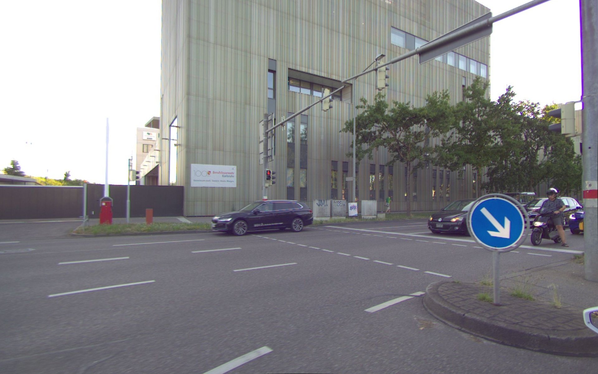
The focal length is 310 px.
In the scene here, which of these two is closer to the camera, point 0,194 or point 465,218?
point 465,218

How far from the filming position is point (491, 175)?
3551 cm

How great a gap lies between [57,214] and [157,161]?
19.1m

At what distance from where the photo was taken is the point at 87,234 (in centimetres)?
1281

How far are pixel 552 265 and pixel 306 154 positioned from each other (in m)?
22.2

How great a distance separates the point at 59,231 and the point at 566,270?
17.7 meters

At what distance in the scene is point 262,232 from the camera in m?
13.2

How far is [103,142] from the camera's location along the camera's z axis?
635 inches

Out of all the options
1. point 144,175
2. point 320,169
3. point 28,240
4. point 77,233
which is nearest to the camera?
point 28,240

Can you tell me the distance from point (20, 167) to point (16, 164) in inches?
34.1

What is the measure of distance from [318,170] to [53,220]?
63.3 ft

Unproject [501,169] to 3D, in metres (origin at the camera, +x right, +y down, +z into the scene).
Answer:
(24.53, -2.36, 37.54)

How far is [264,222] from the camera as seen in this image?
13764 millimetres

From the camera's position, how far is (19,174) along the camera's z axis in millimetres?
65424

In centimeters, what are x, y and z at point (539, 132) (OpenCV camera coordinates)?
(2476, -563, 3183)

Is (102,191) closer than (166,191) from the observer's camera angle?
Yes

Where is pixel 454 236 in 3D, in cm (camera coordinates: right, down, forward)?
(553, 163, 1107)

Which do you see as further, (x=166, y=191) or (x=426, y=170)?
(x=426, y=170)

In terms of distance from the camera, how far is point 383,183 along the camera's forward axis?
32.4 m

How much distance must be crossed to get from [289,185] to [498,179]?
23968mm

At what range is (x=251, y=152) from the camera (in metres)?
24.8

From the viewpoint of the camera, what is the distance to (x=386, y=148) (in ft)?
90.2

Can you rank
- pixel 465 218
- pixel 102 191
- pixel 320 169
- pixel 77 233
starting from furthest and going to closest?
pixel 320 169 → pixel 102 191 → pixel 77 233 → pixel 465 218
